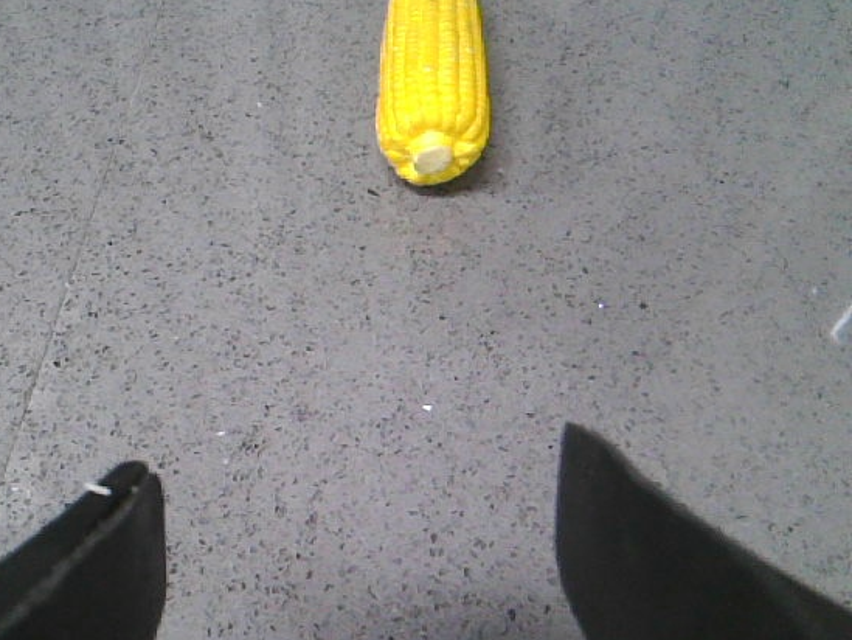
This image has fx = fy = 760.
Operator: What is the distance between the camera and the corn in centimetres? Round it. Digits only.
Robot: 32
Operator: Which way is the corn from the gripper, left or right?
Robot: right
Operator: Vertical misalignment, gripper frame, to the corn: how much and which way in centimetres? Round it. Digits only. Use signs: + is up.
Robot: +4
